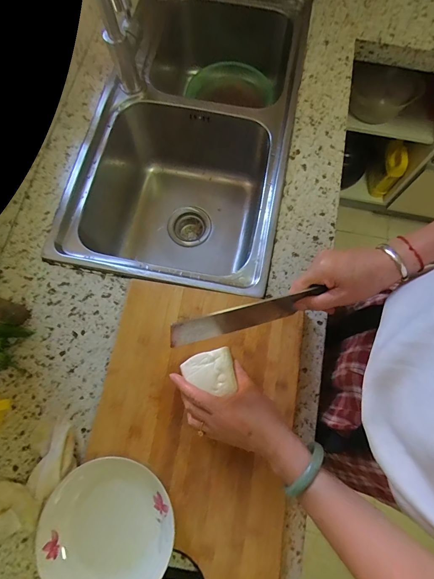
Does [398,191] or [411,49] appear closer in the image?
[411,49]

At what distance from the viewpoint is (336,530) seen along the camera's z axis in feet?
1.05

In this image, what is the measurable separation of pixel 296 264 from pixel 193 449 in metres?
0.34

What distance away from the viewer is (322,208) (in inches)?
22.85

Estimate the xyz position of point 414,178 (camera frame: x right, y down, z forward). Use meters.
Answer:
(0.743, -0.415, 1.148)

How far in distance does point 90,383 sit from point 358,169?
1194mm

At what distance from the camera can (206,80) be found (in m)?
0.85

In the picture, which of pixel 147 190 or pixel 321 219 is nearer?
pixel 321 219

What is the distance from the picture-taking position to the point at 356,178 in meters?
1.24

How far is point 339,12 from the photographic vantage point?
705 mm

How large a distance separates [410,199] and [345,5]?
0.76 metres

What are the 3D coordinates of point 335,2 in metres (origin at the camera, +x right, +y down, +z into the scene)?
(0.275, -0.667, 0.709)

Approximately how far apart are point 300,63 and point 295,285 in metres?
0.56

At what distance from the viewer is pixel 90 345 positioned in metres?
0.52

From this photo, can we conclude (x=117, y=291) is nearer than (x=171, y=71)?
Yes

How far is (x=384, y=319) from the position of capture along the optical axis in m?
0.35

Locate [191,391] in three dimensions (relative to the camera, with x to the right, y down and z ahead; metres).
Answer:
(-0.032, 0.132, 0.409)

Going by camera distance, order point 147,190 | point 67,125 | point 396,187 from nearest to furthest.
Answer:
point 67,125, point 147,190, point 396,187

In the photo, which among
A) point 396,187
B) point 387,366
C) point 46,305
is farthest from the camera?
point 396,187

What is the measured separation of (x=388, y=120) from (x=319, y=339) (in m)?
0.85

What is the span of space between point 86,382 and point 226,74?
2.727 feet

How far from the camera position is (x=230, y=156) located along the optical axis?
0.75 meters

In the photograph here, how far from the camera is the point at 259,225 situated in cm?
57.9
